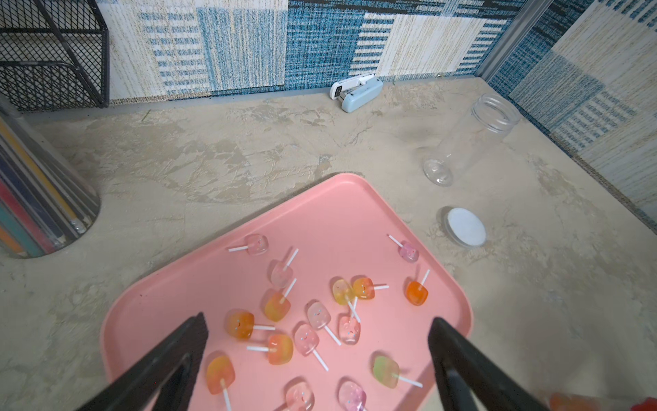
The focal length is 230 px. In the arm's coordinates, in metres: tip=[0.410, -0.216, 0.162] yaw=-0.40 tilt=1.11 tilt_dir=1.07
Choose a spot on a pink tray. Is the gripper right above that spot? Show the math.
Pink tray: at (338, 220)
Spot straight below the gripper: (289, 356)
Gap right in the picture ≈ 0.052 m
Gap up in the picture ≈ 0.134 m
Picture right, in the arm's axes = (cos(yaw), sin(yaw)) = (cos(-0.40), sin(-0.40)) = (0.921, -0.389)
Picture up, in the arm's axes = (-sin(yaw), cos(yaw)) = (0.389, 0.921)
Move = gap right × picture right + gap up × picture up = 0.052 × (0.921, -0.389) + 0.134 × (0.389, 0.921) = (0.100, 0.103) m
Goal = tip + move = (0.410, -0.216) + (0.100, 0.103) = (0.510, -0.113) m
Length of the move = √(0.100² + 0.103²) = 0.144 m
Lined up (within 0.02 m)? 0.144 ≥ 0.02, so no
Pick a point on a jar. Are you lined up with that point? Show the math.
Jar: at (484, 126)
Spot straight below the gripper: (289, 356)
Gap right in the picture ≈ 0.215 m
Gap up in the picture ≈ 0.217 m
Picture right, in the arm's axes = (cos(yaw), sin(yaw)) = (cos(-0.40), sin(-0.40)) = (0.921, -0.389)
Picture up, in the arm's axes = (-sin(yaw), cos(yaw)) = (0.389, 0.921)
Move = gap right × picture right + gap up × picture up = 0.215 × (0.921, -0.389) + 0.217 × (0.389, 0.921) = (0.282, 0.116) m
Goal = tip + move = (0.410, -0.216) + (0.282, 0.116) = (0.692, -0.100) m
Length of the move = √(0.282² + 0.116²) = 0.305 m
Lined up (within 0.02 m)? 0.305 ≥ 0.02, so no
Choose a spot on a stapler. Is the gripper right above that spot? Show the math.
Stapler: at (359, 89)
Spot straight below the gripper: (289, 356)
Gap right in the picture ≈ 0.095 m
Gap up in the picture ≈ 0.369 m
Picture right, in the arm's axes = (cos(yaw), sin(yaw)) = (cos(-0.40), sin(-0.40)) = (0.921, -0.389)
Picture up, in the arm's axes = (-sin(yaw), cos(yaw)) = (0.389, 0.921)
Move = gap right × picture right + gap up × picture up = 0.095 × (0.921, -0.389) + 0.369 × (0.389, 0.921) = (0.231, 0.303) m
Goal = tip + move = (0.410, -0.216) + (0.231, 0.303) = (0.641, 0.087) m
Length of the move = √(0.231² + 0.303²) = 0.381 m
Lined up (within 0.02 m)? 0.381 ≥ 0.02, so no
